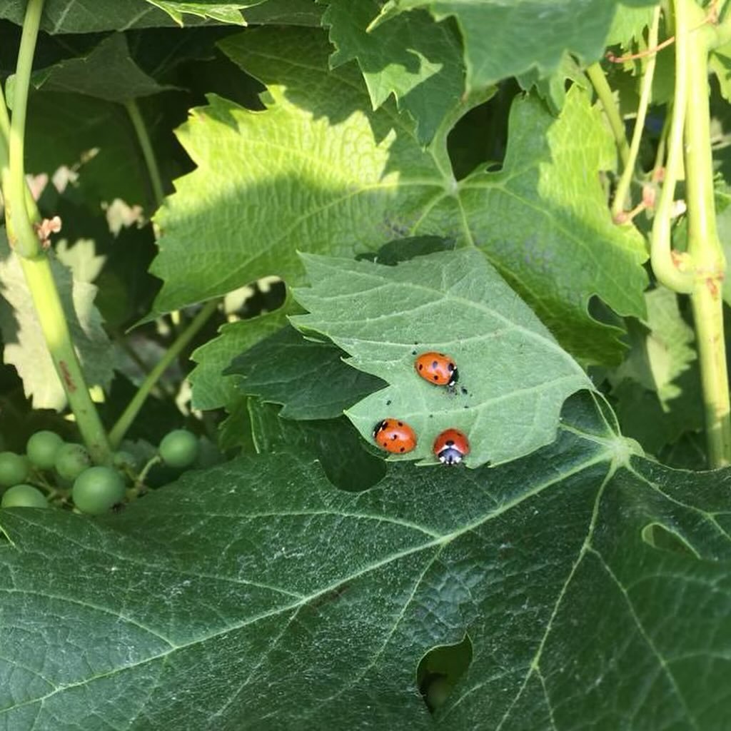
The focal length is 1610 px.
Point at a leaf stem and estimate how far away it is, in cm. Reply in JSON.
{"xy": [638, 121], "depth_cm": 30.3}
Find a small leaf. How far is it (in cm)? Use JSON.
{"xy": [456, 328], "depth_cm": 27.4}
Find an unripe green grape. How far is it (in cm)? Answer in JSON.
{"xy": [97, 490], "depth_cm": 29.7}
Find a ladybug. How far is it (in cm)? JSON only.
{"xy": [436, 368], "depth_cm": 26.6}
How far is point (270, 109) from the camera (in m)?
0.31
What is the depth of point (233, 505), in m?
0.28
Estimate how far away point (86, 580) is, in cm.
27.1
